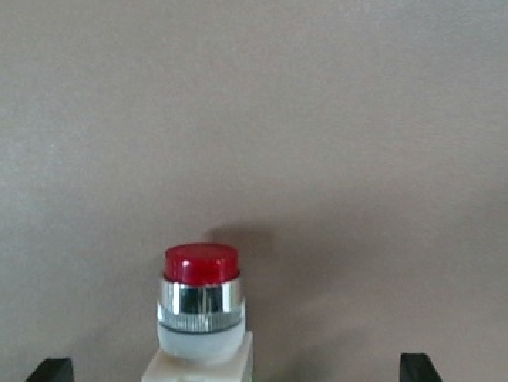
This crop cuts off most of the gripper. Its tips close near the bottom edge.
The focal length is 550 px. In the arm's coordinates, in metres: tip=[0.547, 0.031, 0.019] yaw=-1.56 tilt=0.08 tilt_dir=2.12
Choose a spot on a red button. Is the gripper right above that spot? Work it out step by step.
Red button: at (199, 361)
Spot straight below the gripper: (242, 358)
Offset right in the picture ≈ -0.013 m
Offset up in the picture ≈ 0.001 m
Picture right, in the arm's axes = (cos(yaw), sin(yaw)) = (cos(-1.56), sin(-1.56)) = (0.011, -1.000)
Picture up, in the arm's axes = (-sin(yaw), cos(yaw)) = (1.000, 0.011)
Move = offset right × picture right + offset up × picture up = -0.013 × (0.011, -1.000) + 0.001 × (1.000, 0.011) = (0.001, 0.013) m
Target = tip + move = (0.547, 0.031) + (0.001, 0.013) = (0.548, 0.044) m
Distance to move = √(0.001² + 0.013²) = 0.013 m
Lined up (within 0.02 m)? 0.013 < 0.02, so yes
